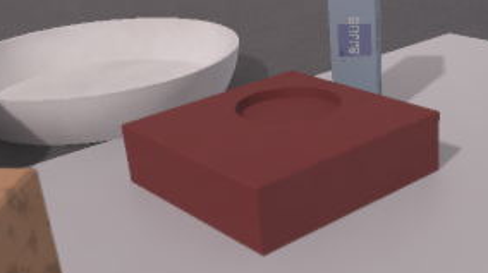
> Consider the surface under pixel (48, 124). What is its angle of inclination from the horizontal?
Roughly 68 deg.
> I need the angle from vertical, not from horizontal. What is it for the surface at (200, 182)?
Roughly 0 deg.
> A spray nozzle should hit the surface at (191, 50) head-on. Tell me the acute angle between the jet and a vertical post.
Roughly 64 deg.
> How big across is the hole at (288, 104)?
Roughly 39mm.
